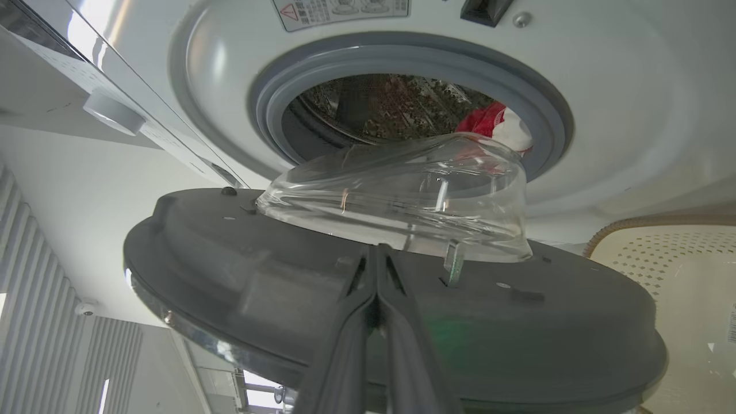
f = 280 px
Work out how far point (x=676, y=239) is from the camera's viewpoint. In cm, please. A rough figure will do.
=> 34 centimetres.
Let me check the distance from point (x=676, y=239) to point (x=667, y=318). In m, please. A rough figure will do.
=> 0.12 metres.
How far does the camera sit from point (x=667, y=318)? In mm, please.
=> 369 millimetres.
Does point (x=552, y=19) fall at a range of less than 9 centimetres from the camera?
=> No.
